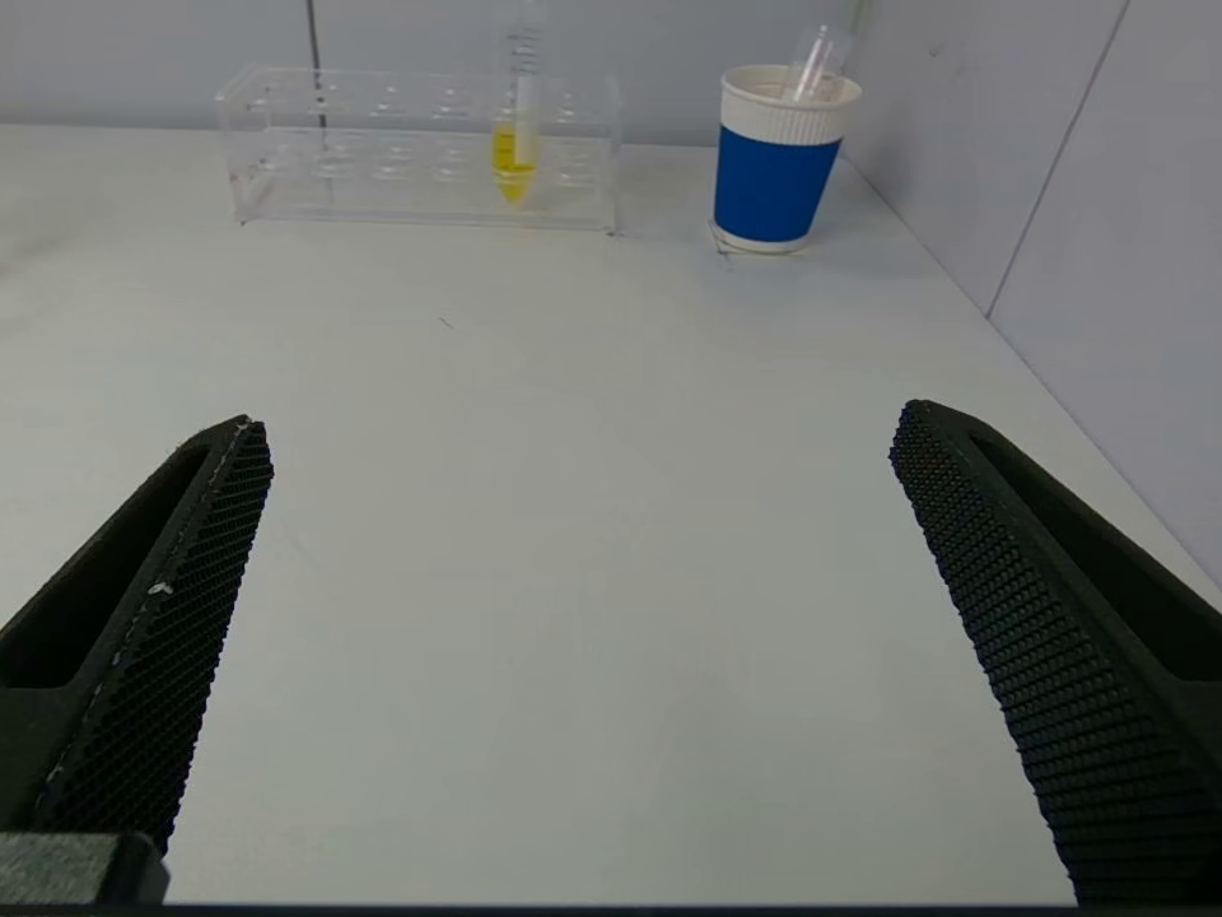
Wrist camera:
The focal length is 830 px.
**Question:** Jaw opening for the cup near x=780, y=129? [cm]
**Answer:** 6.3 centimetres

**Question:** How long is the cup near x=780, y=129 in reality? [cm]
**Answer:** Maybe 11.0 centimetres.

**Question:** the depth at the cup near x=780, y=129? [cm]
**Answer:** Around 44.8 centimetres.

